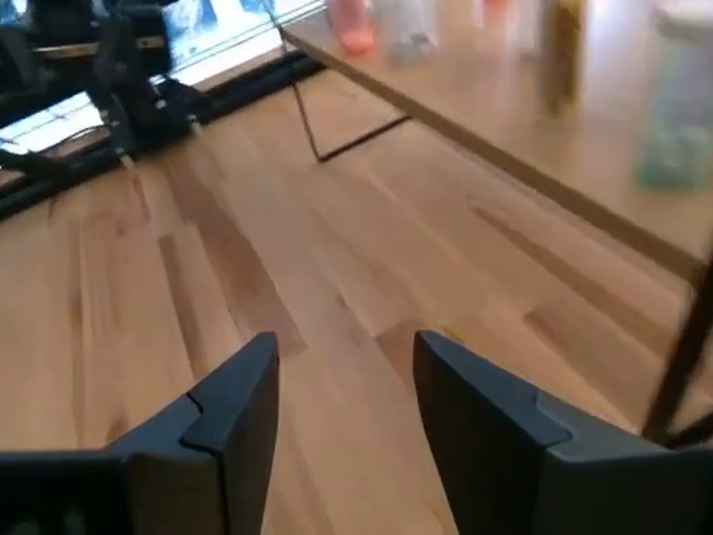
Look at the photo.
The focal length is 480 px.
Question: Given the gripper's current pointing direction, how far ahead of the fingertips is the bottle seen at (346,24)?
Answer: 290 millimeters

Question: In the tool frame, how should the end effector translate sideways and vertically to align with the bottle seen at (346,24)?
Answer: 16 millimeters right / 100 millimeters up

